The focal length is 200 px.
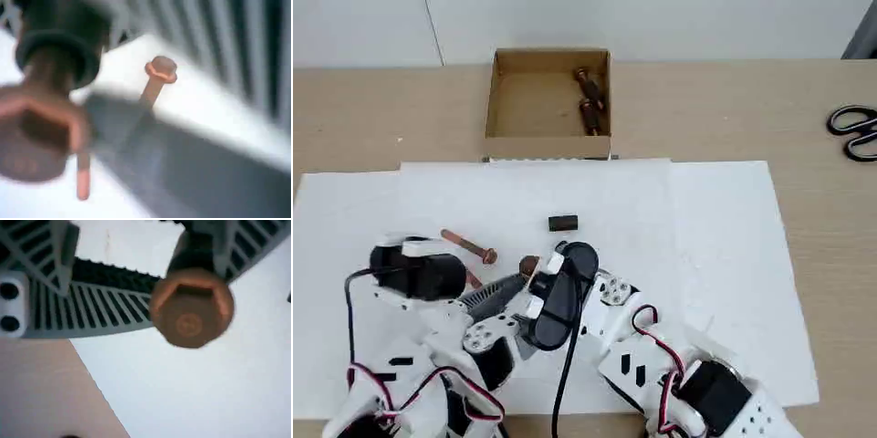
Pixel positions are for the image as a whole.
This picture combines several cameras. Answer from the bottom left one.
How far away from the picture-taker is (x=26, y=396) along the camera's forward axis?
234 mm

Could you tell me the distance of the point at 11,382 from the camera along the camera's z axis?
0.774 feet

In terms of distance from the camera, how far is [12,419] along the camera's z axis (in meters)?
0.216

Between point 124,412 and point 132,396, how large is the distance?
0.079ft

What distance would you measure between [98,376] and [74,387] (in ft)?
0.108

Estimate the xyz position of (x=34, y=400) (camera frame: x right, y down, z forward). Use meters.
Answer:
(-0.126, 0.082, 0.235)

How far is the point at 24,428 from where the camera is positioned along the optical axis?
21.6cm

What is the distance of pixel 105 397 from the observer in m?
0.269

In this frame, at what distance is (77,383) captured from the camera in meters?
0.264

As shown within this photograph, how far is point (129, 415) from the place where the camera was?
0.269m

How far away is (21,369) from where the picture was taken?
0.812 ft

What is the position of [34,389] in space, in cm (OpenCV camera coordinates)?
(-13.0, 7.1, 24.1)

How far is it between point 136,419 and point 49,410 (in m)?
0.106
